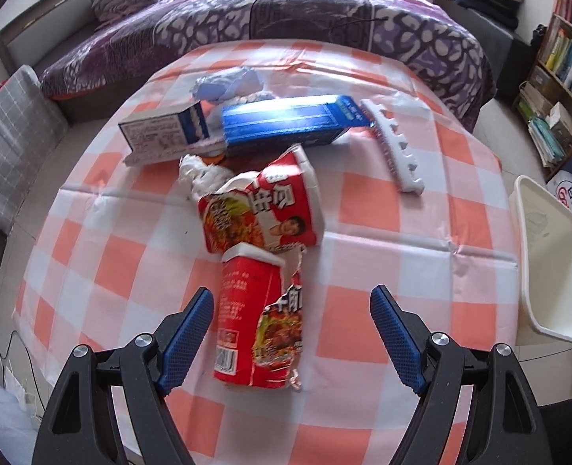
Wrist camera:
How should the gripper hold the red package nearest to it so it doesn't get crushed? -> Gently, by its opposite sides.
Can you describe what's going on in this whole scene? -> A gripper with blue pads on its black fingers is held over a table covered with a checked pink and white cloth. Red and blue packages and some crumpled white bits are spread over the table, as if waiting to be tidied up. Beyond the table are a dark floral cloth, a white bin and some shelves with books.
Distance from the torn red noodle carton at (259,318) to pixel (325,158)? -> 6.6 in
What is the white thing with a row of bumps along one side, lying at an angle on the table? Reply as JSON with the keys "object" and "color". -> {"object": "strip with a row of bumps", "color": "white"}
